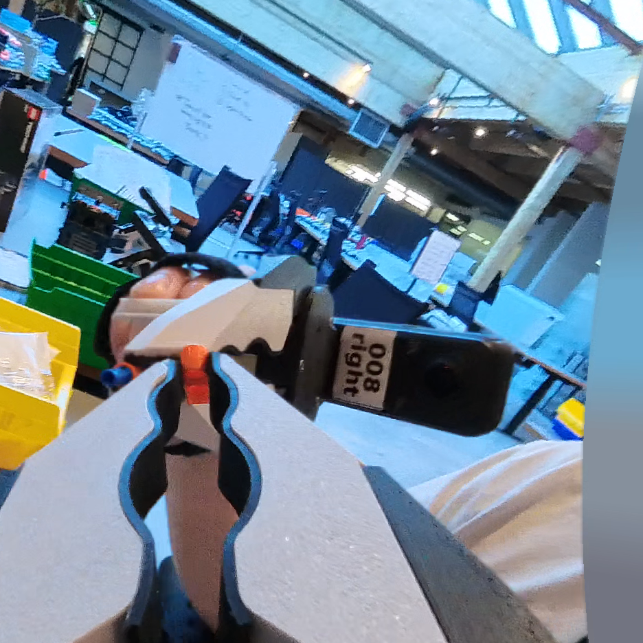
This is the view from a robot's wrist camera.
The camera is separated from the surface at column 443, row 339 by 26.6 cm.
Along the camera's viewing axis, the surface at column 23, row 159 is 107.9 cm out.
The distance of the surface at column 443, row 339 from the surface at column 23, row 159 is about 109.8 cm.
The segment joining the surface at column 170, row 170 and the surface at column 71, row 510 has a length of 436.3 cm.
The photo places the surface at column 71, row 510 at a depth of 7.7 cm.
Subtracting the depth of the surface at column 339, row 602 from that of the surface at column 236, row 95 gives 380.0 cm.
